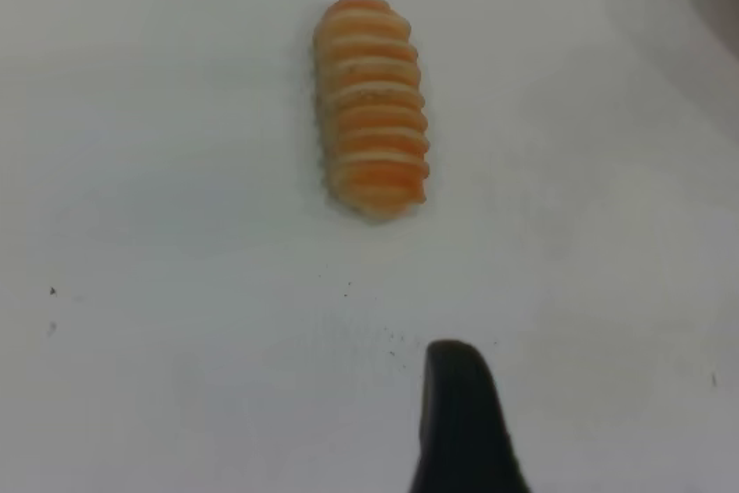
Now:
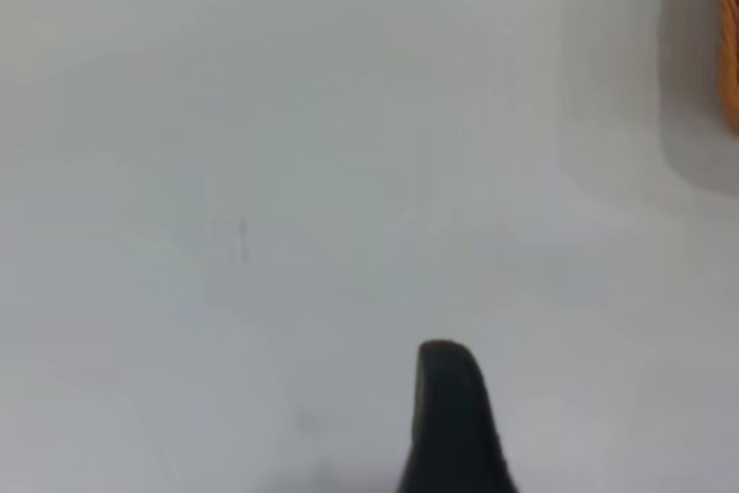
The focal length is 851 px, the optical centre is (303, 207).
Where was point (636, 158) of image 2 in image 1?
[483, 231]
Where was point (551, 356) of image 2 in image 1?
[388, 440]
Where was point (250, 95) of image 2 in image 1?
[72, 129]
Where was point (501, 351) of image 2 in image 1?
[334, 432]
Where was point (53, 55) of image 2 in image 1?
out of view
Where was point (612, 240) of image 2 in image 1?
[457, 315]
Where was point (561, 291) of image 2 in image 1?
[401, 367]
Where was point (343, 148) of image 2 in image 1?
[175, 195]
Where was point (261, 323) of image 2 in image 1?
[56, 390]
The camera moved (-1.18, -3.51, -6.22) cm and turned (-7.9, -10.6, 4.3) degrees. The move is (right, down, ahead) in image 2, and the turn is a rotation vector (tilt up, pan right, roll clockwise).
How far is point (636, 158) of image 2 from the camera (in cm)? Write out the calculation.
In image 1: (483, 231)
Lens distortion: small
Without the rotation = (483, 231) rotated by (7.9, 10.6, -4.3) degrees = (655, 90)
Parallax in y = 90 - 158 = -68 px
Pixels from centre = 90 - 207 = -117 px
Depth = (focal length × move down - pixels from centre × move ahead) / parallax = (851 × (-3.51) - (-117) × (-6.22)) / (-68) = (-2987.01 - 727.74) / (-68) = -3714.75 / (-68) = 54.6 cm
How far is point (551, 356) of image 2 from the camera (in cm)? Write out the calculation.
In image 1: (388, 440)
Lens distortion: small
Without the rotation = (388, 440) rotated by (7.9, 10.6, -4.3) degrees = (561, 311)
Parallax in y = 311 - 356 = -45 px
Pixels from centre = 311 - 207 = 104 px
Depth = (focal length × move down - pixels from centre × move ahead) / parallax = (851 × (-3.51) - 104 × (-6.22)) / (-45) = (-2987.01 - (-646.88)) / (-45) = -2340.13 / (-45) = 52.0 cm
